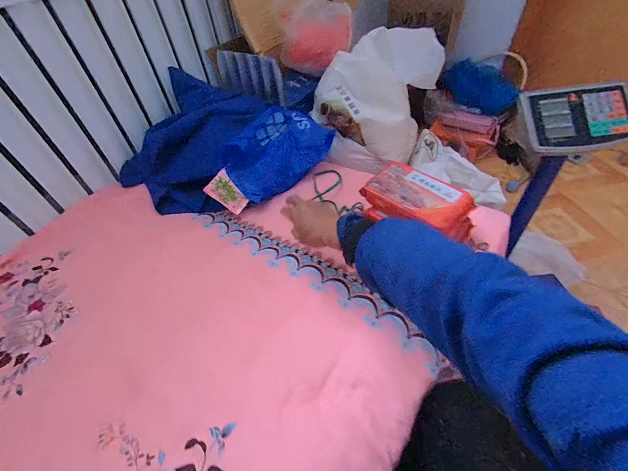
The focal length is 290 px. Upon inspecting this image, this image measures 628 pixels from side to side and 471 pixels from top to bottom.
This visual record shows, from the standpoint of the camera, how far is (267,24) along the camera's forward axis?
0.95 meters

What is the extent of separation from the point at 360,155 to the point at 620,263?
1002 millimetres

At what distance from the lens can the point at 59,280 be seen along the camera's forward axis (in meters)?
0.65

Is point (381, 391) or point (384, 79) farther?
point (384, 79)

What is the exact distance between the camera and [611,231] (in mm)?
1132

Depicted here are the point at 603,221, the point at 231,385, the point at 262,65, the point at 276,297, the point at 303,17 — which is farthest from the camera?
the point at 603,221

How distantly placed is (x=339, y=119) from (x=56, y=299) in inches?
32.58

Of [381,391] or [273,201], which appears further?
[273,201]

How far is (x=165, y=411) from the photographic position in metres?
0.44

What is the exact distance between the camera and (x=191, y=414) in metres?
0.43

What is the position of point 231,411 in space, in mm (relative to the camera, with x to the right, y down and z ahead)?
(-121, 260, 433)

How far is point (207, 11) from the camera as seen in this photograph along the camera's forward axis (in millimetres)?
887

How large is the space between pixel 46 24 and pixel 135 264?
1.797 ft

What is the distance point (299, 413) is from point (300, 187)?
524 millimetres

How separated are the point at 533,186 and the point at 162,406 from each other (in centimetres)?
98.2

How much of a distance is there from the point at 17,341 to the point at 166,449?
15.59 inches

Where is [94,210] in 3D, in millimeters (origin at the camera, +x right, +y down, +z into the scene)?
(-593, -67, 794)

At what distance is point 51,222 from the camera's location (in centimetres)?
76.8

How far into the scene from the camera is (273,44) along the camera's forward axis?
3.223 feet

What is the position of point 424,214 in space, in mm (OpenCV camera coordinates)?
(204, -38, 544)

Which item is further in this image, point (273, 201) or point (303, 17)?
point (303, 17)

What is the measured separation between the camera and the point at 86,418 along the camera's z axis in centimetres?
44.5

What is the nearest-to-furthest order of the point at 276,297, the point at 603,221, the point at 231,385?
the point at 231,385
the point at 276,297
the point at 603,221
